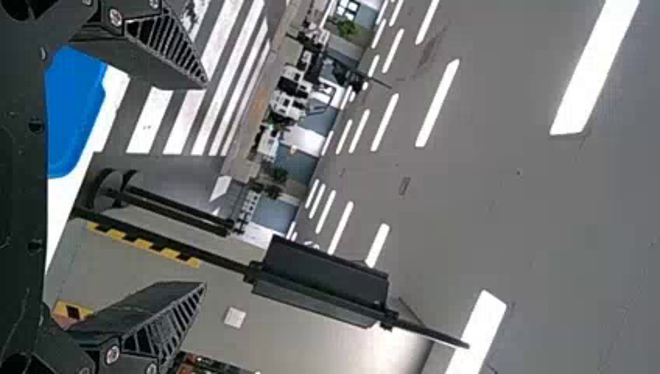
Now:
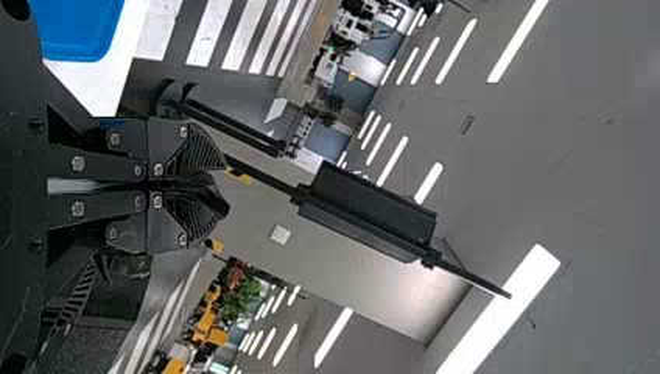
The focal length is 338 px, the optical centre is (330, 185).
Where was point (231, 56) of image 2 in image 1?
[172, 141]
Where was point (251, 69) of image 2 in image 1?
[193, 151]
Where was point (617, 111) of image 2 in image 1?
[521, 164]
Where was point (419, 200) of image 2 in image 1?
[370, 262]
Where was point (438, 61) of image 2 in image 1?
[370, 131]
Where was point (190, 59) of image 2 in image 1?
[131, 148]
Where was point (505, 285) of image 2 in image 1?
[462, 336]
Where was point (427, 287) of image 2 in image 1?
[390, 350]
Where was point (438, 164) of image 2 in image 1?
[384, 225]
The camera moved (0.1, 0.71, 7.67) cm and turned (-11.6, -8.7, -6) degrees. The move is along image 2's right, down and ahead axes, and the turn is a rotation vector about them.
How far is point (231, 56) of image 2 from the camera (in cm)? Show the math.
Match in image 1: (172, 141)
Lens distortion: small
Corrected for the turn = (172, 141) rotated by (11.6, 8.7, 6) degrees = (233, 59)
Shift in y = 59 − 56 = 3 px, too small to triangulate
Depth by eye ≈ 306.3 cm
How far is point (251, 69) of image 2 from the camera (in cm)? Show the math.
Match in image 1: (193, 151)
Lens distortion: small
Corrected for the turn = (193, 151) rotated by (11.6, 8.7, 6) degrees = (253, 71)
Shift in x = 253 − 251 = 2 px, too small to triangulate
Depth by eye ≈ 385.7 cm
